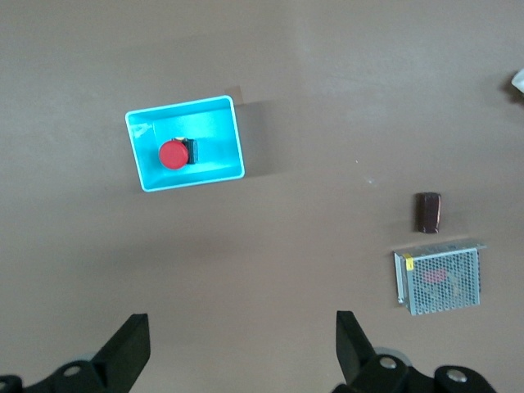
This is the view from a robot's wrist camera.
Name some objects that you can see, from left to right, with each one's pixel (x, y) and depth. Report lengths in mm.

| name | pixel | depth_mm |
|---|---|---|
| red push button | [173, 155] | 414 |
| blue plastic tray | [211, 122] | 478 |
| metal power supply | [442, 277] | 496 |

